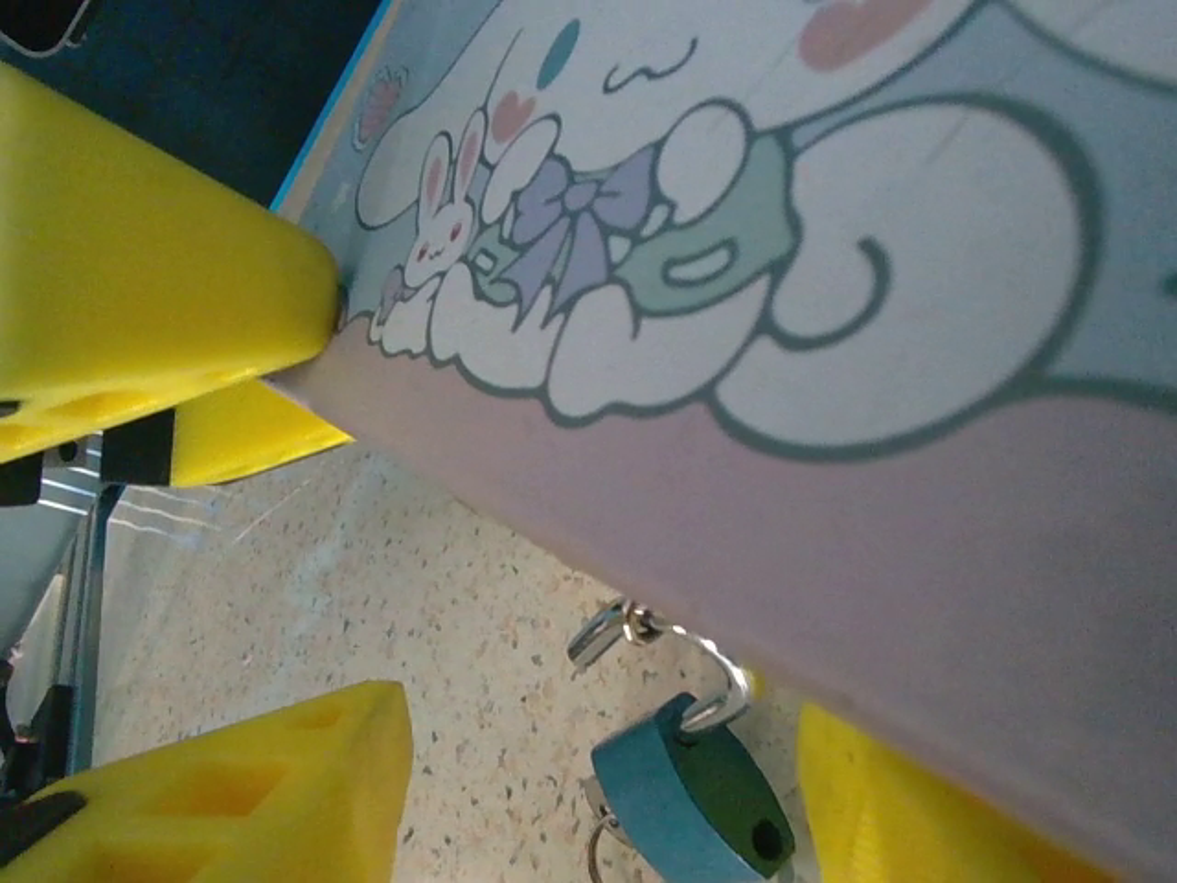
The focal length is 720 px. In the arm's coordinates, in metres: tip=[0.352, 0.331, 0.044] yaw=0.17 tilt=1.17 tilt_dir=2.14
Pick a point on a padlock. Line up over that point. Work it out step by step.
Padlock: pixel (690, 802)
Where the gripper would land: (681, 733)
Gap right in the picture ≈ 0.003 m
Gap up in the picture ≈ -0.009 m
Picture right, in the arm's axes = (cos(yaw), sin(yaw)) = (cos(0.17), sin(0.17)) = (0.986, 0.169)
Picture up, in the arm's axes = (-sin(yaw), cos(yaw)) = (-0.169, 0.986)
Move = gap right × picture right + gap up × picture up = 0.003 × (0.986, 0.169) + (-0.009) × (-0.169, 0.986) = (0.004, -0.008) m
New position = tip + move = (0.352, 0.331) + (0.004, -0.008) = (0.356, 0.323) m
Length of the move = √(0.004² + (-0.008)²) = 0.009 m
Lined up already (within 0.02 m)? 0.009 < 0.02, so yes
